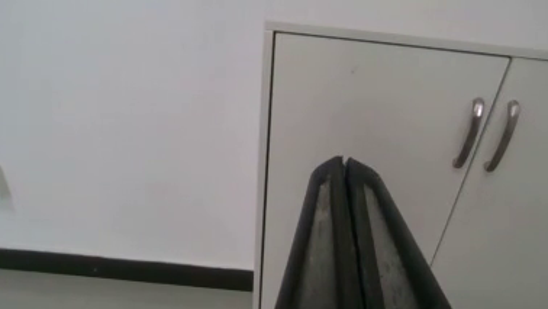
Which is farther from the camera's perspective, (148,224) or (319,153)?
(148,224)

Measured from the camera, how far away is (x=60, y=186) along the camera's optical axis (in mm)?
1103

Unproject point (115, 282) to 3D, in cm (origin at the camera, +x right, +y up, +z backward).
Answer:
(-41.3, -33.4, -125.3)

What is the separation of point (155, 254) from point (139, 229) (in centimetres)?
8.7

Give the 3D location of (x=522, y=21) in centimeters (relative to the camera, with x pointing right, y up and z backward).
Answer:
(31.1, 16.7, -59.4)

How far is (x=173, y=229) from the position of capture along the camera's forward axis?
1.15 metres

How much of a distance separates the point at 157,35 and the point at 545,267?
76.5 cm

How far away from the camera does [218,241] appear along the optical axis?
116.3 centimetres

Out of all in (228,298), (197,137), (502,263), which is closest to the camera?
(502,263)

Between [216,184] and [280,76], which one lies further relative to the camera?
[216,184]

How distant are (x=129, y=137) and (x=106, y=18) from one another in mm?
241

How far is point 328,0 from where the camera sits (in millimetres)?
597

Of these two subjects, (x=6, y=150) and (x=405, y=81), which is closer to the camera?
(x=405, y=81)

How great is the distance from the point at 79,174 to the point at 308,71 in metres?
0.71

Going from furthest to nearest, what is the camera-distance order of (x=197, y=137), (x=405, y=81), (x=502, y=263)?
(x=197, y=137) > (x=502, y=263) > (x=405, y=81)

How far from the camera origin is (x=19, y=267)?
125.9 cm

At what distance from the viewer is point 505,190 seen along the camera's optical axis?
641 mm

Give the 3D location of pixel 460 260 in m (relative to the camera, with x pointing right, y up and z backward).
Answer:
(0.293, -0.166, -0.726)

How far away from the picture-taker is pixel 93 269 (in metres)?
1.24

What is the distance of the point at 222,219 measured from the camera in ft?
3.67

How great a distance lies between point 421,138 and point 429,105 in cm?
4.7

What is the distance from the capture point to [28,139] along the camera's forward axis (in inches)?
40.80
